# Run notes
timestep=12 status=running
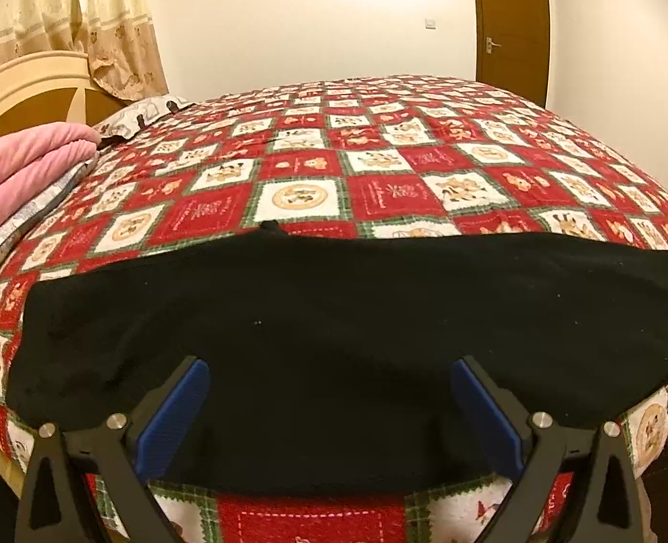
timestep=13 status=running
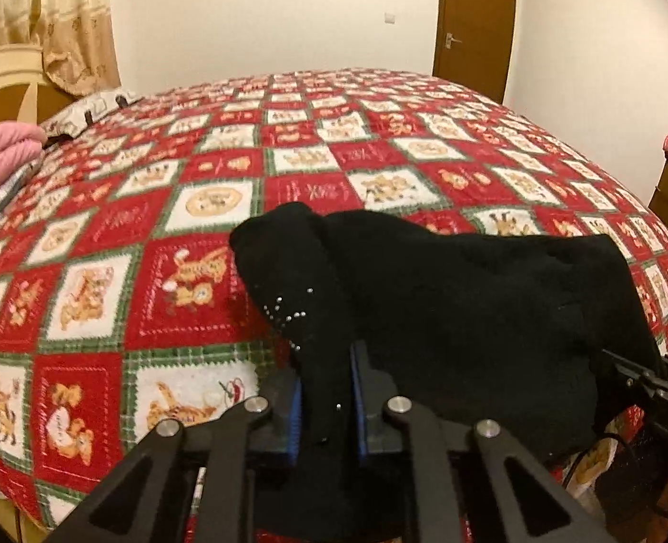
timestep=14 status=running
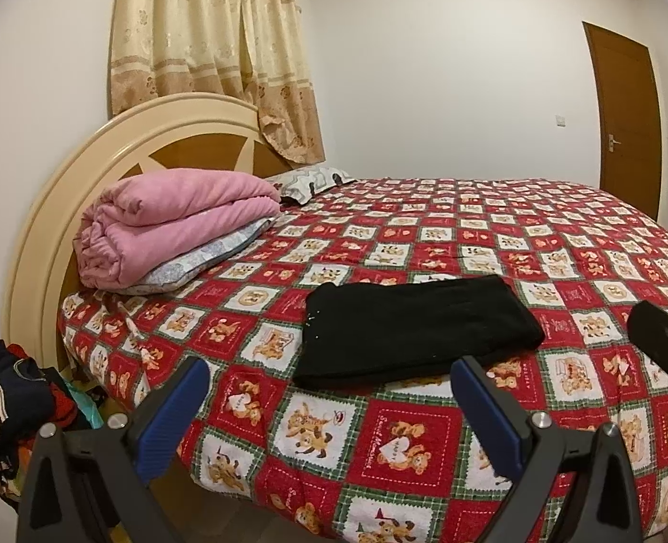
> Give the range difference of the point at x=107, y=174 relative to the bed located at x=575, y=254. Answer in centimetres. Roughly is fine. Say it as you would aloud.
Eighteen centimetres
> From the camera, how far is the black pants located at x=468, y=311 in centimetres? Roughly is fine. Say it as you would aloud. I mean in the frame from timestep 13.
Thirteen centimetres
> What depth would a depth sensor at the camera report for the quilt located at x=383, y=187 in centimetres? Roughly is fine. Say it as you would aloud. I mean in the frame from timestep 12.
Twenty-eight centimetres
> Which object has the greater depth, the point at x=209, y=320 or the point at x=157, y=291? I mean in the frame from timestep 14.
The point at x=157, y=291
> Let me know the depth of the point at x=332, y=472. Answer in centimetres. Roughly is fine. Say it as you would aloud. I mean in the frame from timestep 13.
Eight centimetres
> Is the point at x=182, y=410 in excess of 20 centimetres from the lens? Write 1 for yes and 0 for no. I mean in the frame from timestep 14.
0
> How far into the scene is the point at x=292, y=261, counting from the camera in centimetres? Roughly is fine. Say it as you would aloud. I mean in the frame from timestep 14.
Sixty-three centimetres
